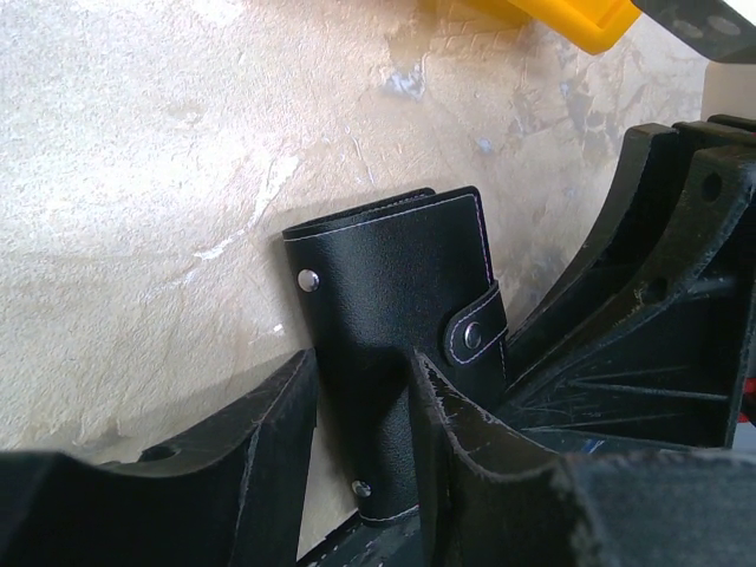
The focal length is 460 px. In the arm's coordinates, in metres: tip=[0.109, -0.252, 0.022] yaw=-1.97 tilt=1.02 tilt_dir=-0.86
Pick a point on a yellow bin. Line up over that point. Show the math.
Yellow bin: at (592, 24)
Spot straight below the gripper: (360, 363)
Error right in the picture ≈ 0.100 m
Error up in the picture ≈ 0.137 m
Picture right, in the arm's axes = (cos(yaw), sin(yaw)) = (cos(-1.97), sin(-1.97)) = (-0.389, -0.921)
Picture up, in the arm's axes = (-sin(yaw), cos(yaw)) = (0.921, -0.389)
Move = error right × picture right + error up × picture up = 0.100 × (-0.389, -0.921) + 0.137 × (0.921, -0.389) = (0.087, -0.145) m
Goal = tip + move = (0.109, -0.252) + (0.087, -0.145) = (0.196, -0.397) m
Length of the move = √(0.087² + (-0.145)²) = 0.169 m
Lined up to begin with (within 0.02 m)? 0.169 ≥ 0.02, so no
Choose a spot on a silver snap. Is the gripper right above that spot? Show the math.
Silver snap: at (308, 280)
Spot straight below the gripper: (360, 363)
Error right in the picture ≈ -0.018 m
Error up in the picture ≈ 0.026 m
Picture right, in the arm's axes = (cos(yaw), sin(yaw)) = (cos(-1.97), sin(-1.97)) = (-0.389, -0.921)
Picture up, in the arm's axes = (-sin(yaw), cos(yaw)) = (0.921, -0.389)
Move = error right × picture right + error up × picture up = -0.018 × (-0.389, -0.921) + 0.026 × (0.921, -0.389) = (0.031, 0.006) m
Goal = tip + move = (0.109, -0.252) + (0.031, 0.006) = (0.140, -0.246) m
Length of the move = √(0.031² + 0.006²) = 0.032 m
Lined up (within 0.02 m)? 0.032 ≥ 0.02, so no
